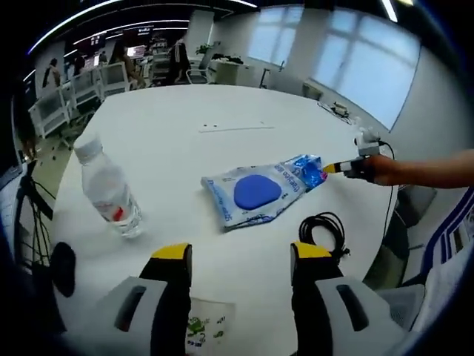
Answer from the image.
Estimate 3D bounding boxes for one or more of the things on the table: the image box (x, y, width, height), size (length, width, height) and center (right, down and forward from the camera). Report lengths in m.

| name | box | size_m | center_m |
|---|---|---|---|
| white wet wipes pack | [201, 163, 106, 65] | [0.201, 0.125, 0.021] | [0.044, 0.026, 0.315] |

